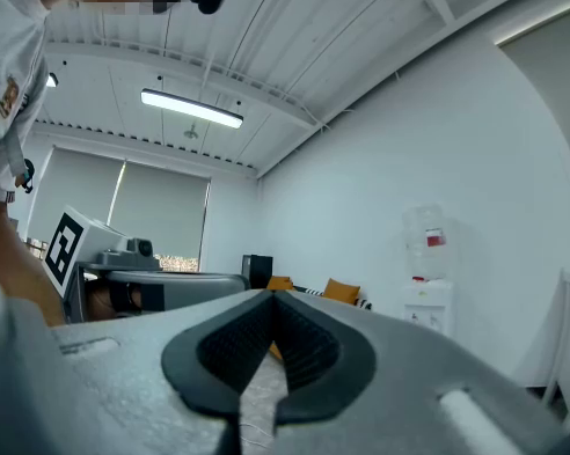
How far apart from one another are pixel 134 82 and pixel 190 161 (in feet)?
5.672

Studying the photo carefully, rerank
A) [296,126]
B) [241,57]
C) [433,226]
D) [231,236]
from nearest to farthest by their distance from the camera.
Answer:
[433,226] → [241,57] → [296,126] → [231,236]

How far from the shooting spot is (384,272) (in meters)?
1.410

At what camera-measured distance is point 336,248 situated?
6.235ft

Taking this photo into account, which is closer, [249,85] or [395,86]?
[395,86]

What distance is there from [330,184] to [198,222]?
2.541 metres

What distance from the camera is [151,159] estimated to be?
8.749 feet

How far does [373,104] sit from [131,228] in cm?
412.6

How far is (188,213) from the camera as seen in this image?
3.074 m

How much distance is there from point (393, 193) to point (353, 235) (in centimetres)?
56.0

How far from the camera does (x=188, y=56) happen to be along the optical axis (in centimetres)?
114.3

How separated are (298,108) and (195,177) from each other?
2429 mm

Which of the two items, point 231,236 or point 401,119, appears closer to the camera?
point 401,119

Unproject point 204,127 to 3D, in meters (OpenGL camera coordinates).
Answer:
(-1.297, 1.575, -2.339)

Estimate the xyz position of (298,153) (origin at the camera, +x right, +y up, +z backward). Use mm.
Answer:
(231, 1224, -2711)

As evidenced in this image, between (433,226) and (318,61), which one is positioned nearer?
(433,226)

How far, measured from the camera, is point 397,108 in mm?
1305

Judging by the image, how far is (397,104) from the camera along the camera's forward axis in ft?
4.271

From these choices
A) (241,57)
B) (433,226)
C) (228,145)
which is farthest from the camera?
(228,145)

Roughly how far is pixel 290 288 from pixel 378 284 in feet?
3.894

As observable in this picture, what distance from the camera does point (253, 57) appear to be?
1.280 meters

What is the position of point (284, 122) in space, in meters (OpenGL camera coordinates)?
(0.004, 1.561, -2.295)

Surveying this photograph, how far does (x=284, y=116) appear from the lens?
1.927 metres
